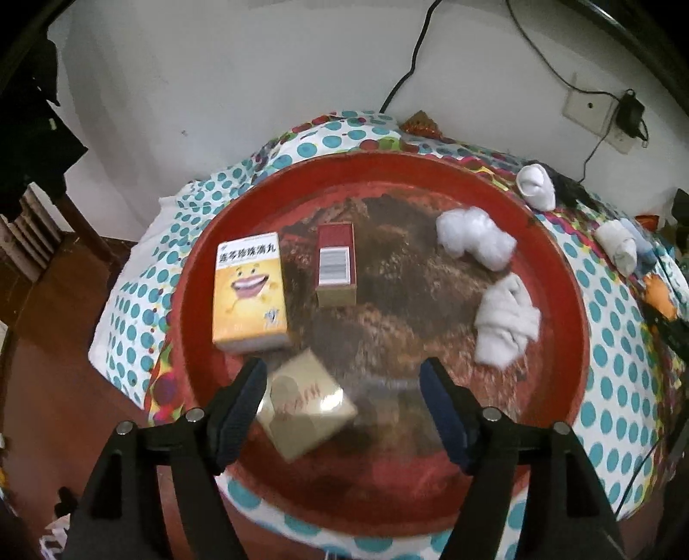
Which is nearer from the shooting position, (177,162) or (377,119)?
(377,119)

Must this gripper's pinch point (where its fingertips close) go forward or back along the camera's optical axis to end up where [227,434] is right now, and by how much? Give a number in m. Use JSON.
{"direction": "back", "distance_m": 0.061}

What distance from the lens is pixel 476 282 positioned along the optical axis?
0.209m

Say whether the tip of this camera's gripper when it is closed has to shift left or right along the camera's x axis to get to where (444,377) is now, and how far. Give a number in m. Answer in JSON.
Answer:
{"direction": "right", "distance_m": 0.038}

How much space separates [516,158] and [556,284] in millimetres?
281

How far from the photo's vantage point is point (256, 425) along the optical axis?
154mm

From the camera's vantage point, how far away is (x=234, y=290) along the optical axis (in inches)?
6.81

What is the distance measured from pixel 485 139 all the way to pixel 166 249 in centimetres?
62.0

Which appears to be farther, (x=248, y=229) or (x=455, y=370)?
(x=248, y=229)

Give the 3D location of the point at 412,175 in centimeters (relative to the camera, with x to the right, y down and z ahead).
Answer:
(7.7, -12.9, 26.8)

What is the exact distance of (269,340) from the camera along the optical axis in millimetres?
166

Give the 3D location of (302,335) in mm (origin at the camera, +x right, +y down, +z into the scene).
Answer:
(-29, 31, 189)

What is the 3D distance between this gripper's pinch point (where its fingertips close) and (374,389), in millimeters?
52

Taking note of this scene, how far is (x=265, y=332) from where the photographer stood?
158mm

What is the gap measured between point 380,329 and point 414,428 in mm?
74

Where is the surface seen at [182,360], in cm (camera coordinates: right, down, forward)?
(-9.9, 4.2, 13.9)

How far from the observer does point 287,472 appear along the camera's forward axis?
5.34 inches

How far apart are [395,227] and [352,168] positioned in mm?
85

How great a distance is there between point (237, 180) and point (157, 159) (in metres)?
0.312

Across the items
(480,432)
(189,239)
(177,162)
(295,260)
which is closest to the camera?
(480,432)

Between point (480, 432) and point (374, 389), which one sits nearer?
point (480, 432)

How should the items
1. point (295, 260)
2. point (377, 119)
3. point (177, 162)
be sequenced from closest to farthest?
point (295, 260), point (377, 119), point (177, 162)

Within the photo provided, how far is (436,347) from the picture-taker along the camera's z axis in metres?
0.181

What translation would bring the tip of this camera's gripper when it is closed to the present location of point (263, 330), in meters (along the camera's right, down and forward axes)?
(-0.049, -0.011, 0.028)

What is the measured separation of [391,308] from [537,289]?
0.484 ft

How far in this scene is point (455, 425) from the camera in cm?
7.3

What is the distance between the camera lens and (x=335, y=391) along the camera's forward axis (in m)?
0.125
